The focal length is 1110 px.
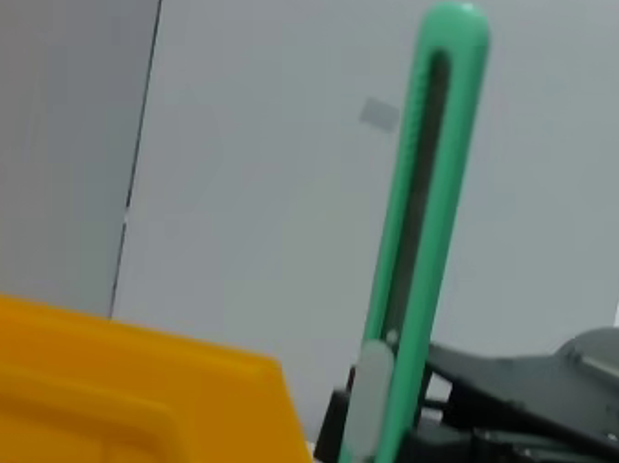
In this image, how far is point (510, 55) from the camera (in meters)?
0.862

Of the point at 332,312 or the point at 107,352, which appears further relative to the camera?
the point at 332,312

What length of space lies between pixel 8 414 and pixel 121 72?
0.485 m

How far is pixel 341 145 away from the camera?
89.6 cm

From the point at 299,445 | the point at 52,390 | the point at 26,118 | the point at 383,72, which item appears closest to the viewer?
the point at 52,390

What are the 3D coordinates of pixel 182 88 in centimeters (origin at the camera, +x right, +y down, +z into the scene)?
(-10.6, -11.9, 92.4)

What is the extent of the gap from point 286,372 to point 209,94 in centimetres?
23.9

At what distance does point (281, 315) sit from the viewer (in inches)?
36.10

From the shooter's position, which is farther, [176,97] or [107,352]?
[176,97]

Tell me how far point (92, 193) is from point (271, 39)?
0.625ft

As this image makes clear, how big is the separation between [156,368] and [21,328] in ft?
0.257

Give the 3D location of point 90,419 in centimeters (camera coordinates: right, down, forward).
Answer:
(-8.5, 7.4, 43.0)

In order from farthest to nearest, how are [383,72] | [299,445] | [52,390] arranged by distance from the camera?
[383,72] > [299,445] > [52,390]

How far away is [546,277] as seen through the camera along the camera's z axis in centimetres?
86.5

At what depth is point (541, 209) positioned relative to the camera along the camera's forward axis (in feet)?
2.832

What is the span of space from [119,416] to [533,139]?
0.520 m

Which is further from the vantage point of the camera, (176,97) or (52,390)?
(176,97)

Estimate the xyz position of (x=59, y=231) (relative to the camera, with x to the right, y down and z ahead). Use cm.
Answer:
(-19.0, 0.0, 84.0)

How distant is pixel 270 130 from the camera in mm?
909

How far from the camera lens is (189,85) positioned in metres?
0.922

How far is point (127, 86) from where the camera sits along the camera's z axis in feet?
2.944

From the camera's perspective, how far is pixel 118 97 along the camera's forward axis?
88.7cm
